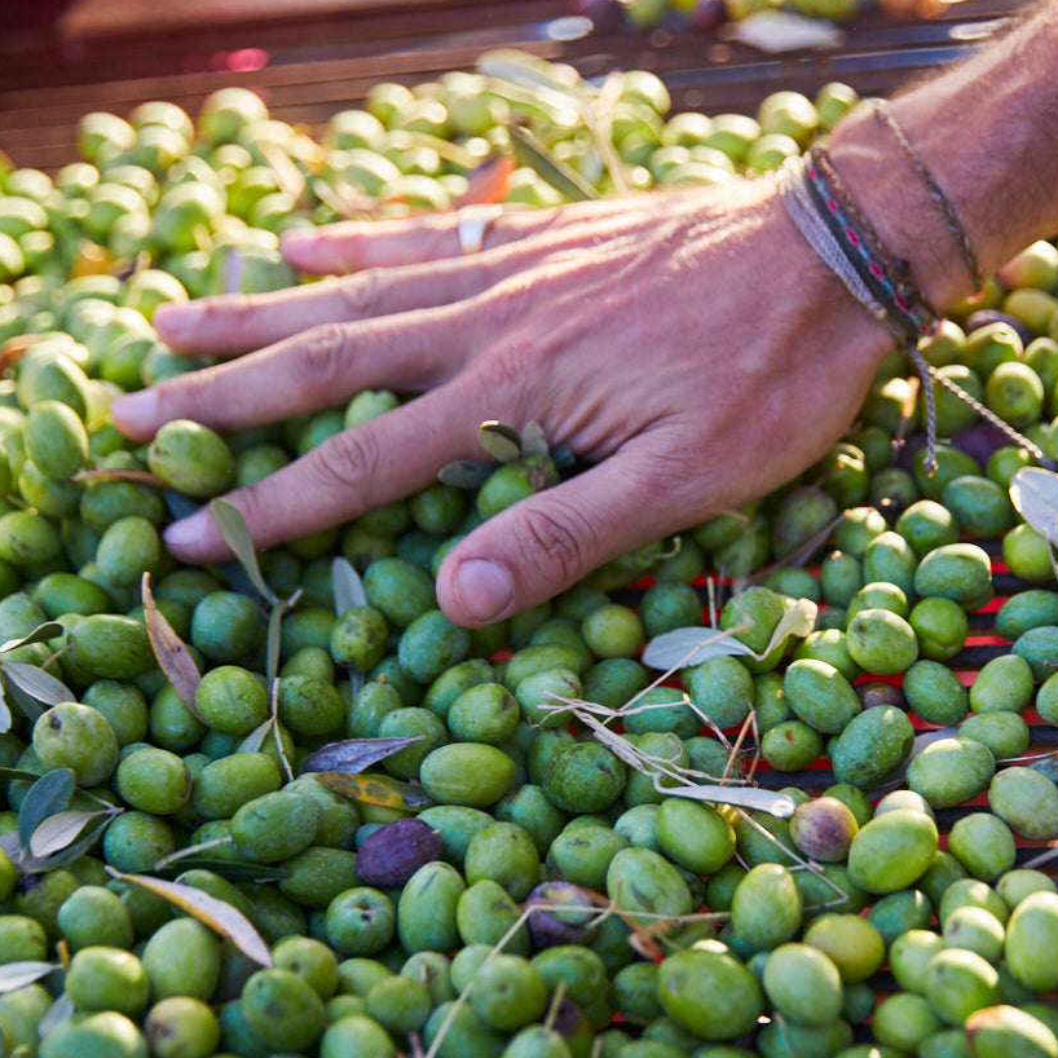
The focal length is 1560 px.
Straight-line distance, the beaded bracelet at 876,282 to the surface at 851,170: 3 centimetres.
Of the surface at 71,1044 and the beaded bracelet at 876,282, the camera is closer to the surface at 71,1044.
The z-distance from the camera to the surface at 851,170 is 39 centimetres.
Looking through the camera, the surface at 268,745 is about 33 centimetres away.
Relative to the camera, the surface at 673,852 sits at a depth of 32 centimetres.
